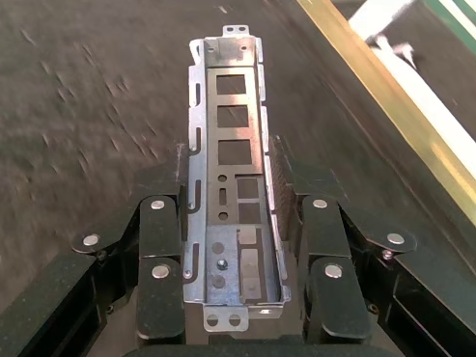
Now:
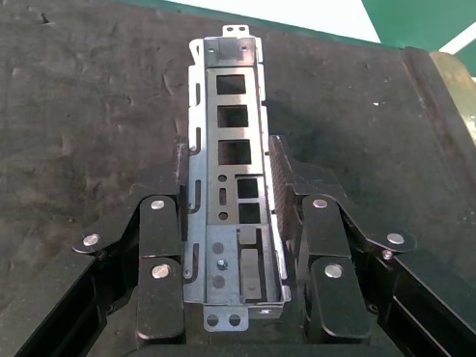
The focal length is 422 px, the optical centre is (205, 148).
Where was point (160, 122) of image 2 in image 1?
[29, 68]
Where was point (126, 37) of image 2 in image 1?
out of view
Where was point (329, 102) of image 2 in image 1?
[181, 19]
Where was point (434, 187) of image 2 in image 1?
[288, 65]
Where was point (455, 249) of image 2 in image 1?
[313, 107]
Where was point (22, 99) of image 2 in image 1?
out of view
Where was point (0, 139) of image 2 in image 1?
out of view
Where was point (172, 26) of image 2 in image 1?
out of view
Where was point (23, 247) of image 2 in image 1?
out of view
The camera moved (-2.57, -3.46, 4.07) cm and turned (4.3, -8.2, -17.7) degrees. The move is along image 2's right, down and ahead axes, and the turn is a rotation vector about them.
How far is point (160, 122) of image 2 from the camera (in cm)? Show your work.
In image 1: (29, 68)
Lens distortion: small
With the camera's turn undone = (29, 68) rotated by (-4.3, 8.2, 17.7) degrees = (123, 65)
Parallax in y = 65 - 122 = -57 px
Pixels from centre = 65 - 148 = -83 px
Depth = (focal length * move down - pixels from centre * move ahead) / parallax = (422 * (-3.46) - (-83) * 4.07) / (-57) = (-1460.12 - (-337.81)) / (-57) = -1122.31 / (-57) = 19.7 cm
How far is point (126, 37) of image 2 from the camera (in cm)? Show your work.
In image 1: out of view, so can't triangulate
Depth by eye ~ 21.0 cm
